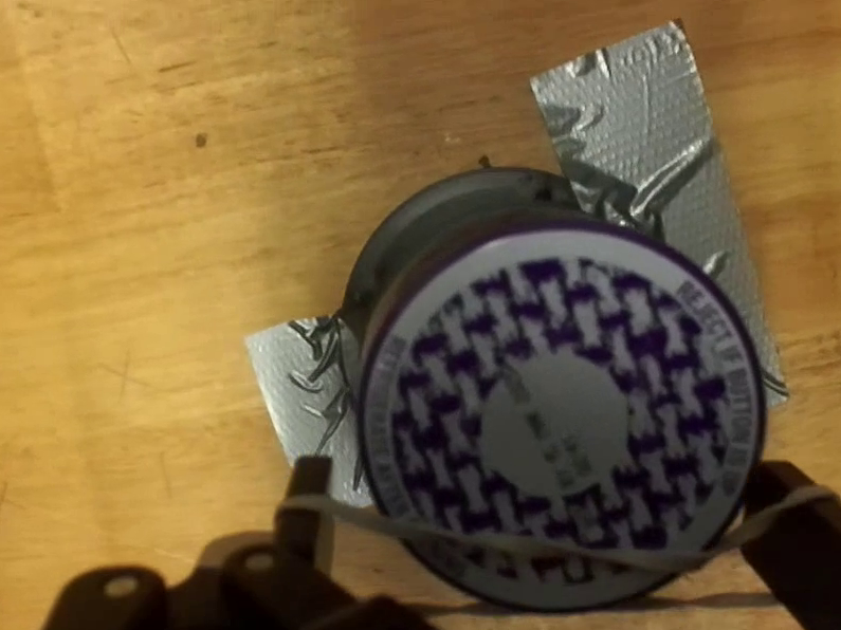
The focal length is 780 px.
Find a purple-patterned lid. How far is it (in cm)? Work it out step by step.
Location: (563, 397)
Edges: (365, 360), (763, 405)
Size in the image = √((763 − 365)² + (405 − 360)²) = 401 px
Physical size ≈ 7.0 cm
Distance = focal length × physical size / size in the image = 780 × 7.0 / 401 = 13.6 cm
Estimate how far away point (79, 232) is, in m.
0.261
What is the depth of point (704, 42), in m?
0.233
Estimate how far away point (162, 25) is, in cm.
24.5
